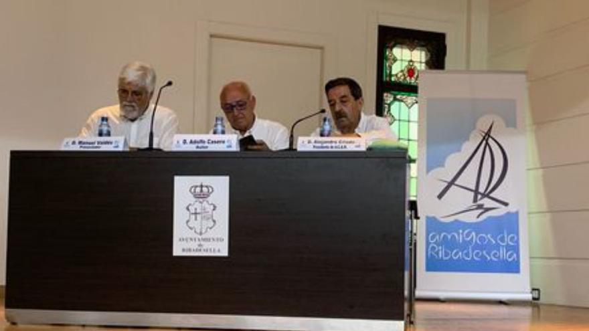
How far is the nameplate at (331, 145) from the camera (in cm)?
266.8
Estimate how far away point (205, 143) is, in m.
2.719
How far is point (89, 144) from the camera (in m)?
2.760
